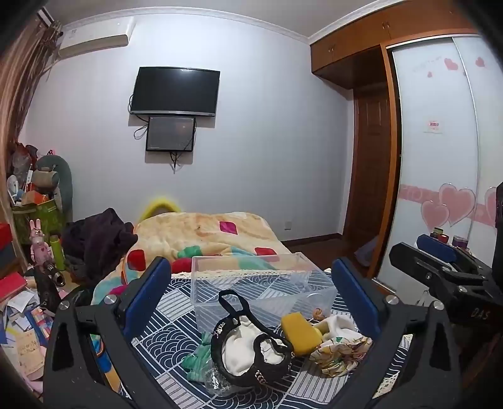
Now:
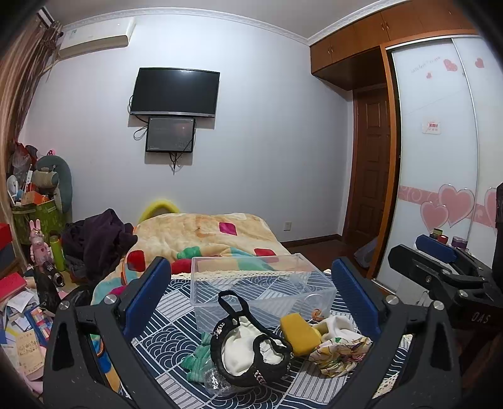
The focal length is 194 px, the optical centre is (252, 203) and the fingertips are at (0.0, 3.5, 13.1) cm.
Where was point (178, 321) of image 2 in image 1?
[179, 321]
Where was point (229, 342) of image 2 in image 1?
[230, 341]
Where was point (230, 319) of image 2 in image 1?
[231, 318]
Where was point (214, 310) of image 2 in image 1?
[215, 309]
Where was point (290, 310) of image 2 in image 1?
[290, 309]
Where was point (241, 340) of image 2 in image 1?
[241, 340]
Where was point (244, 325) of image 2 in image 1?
[244, 324]
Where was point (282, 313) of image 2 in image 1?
[283, 312]
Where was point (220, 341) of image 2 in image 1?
[220, 340]
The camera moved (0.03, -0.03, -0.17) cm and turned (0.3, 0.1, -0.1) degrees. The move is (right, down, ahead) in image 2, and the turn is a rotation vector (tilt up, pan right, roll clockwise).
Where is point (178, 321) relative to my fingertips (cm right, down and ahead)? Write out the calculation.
In image 1: (179, 321)
Lens distortion: too large to triangulate
Depth by eye: about 27.6 cm
Right of the camera: about -12.9 cm
Down from the camera: about 20.7 cm
Offset = (right, down, depth) - fingertips = (-12.9, 20.7, 27.6) - (0.0, 3.5, 13.1) = (-12.9, 17.2, 14.5) cm
If I closed now, would that point be between the fingertips? no
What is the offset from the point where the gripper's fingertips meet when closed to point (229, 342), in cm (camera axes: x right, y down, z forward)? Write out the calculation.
In image 1: (230, 341)
Lens distortion: too large to triangulate
Depth by eye: about 20.2 cm
Right of the camera: about -2.9 cm
Down from the camera: about 17.9 cm
Offset = (right, down, depth) - fingertips = (-2.9, 17.9, 20.2) - (0.0, 3.5, 13.1) = (-2.9, 14.4, 7.1) cm
If I closed now, would that point be between the fingertips? no
